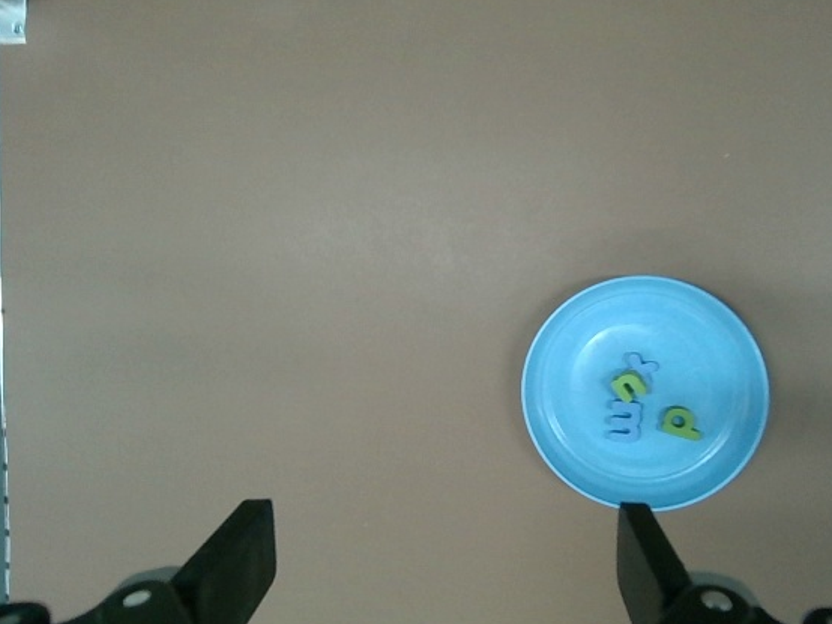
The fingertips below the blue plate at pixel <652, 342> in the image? Yes.
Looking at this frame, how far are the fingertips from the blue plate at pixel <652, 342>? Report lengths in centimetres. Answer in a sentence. Measured at the fingertips, my distance to the blue plate at pixel <652, 342> is 37.0 cm.
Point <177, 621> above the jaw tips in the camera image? No.
